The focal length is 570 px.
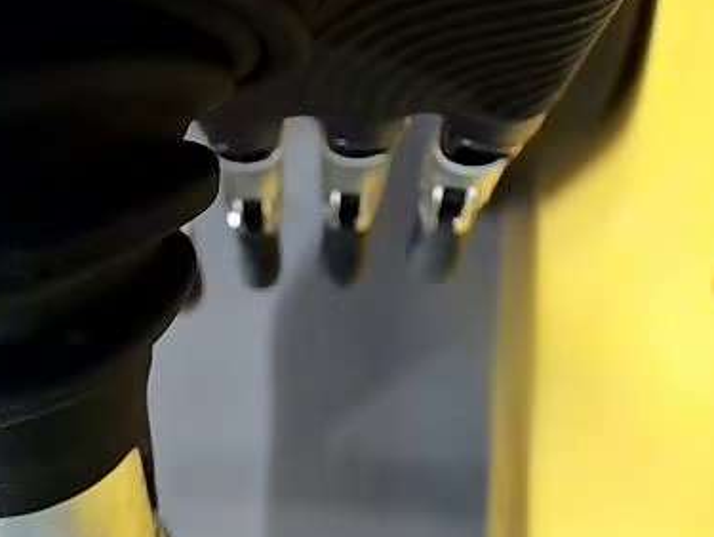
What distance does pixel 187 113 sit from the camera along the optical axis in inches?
2.53

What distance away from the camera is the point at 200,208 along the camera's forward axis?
68 millimetres

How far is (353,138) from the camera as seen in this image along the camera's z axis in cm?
13.0

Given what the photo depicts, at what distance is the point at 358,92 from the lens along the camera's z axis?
9.0 centimetres

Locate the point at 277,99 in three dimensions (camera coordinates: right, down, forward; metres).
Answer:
(-0.012, -0.025, 0.092)

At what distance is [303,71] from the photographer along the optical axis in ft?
0.270

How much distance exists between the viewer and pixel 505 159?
0.137 meters

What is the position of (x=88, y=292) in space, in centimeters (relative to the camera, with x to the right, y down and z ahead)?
(-3.0, 0.3, 6.2)

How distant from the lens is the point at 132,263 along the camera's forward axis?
6.7cm

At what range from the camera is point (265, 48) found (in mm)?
71

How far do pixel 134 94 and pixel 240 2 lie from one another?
0.014 metres

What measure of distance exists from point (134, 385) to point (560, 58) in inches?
2.84

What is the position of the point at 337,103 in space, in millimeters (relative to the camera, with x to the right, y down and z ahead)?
(-3, -25, 94)

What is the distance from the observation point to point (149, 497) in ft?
0.325
